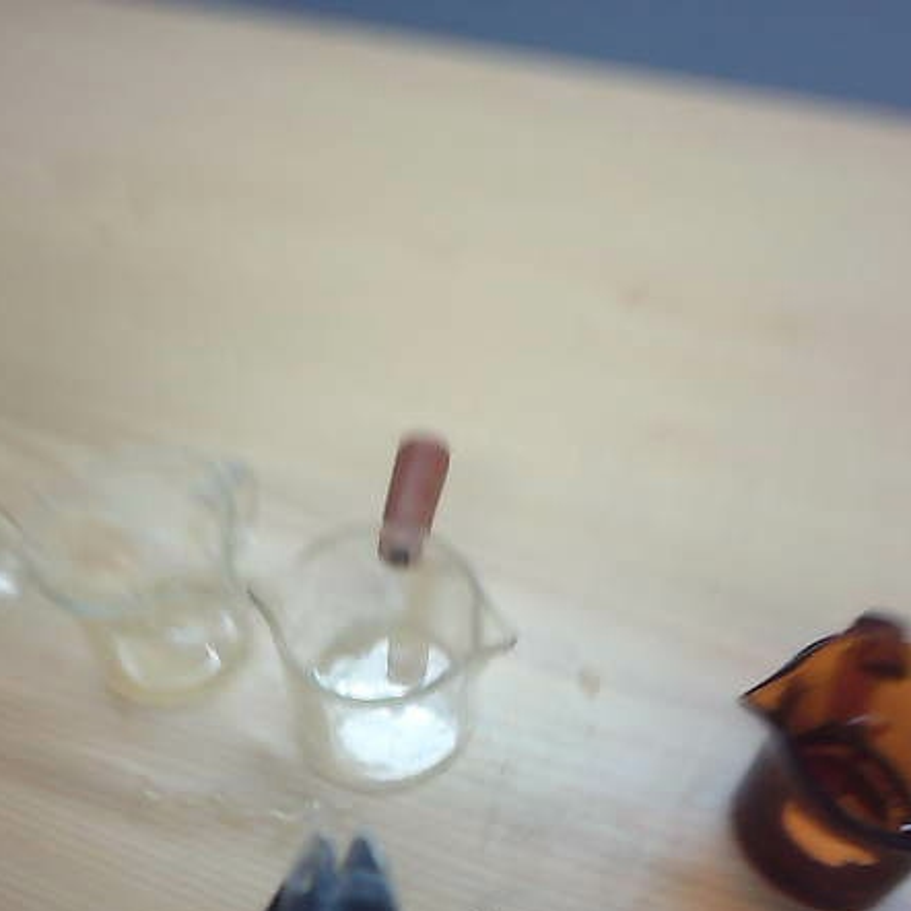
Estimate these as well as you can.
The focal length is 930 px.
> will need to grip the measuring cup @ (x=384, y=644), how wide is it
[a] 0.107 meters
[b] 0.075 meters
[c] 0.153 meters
b
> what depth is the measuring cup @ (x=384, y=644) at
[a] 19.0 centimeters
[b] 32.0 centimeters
b
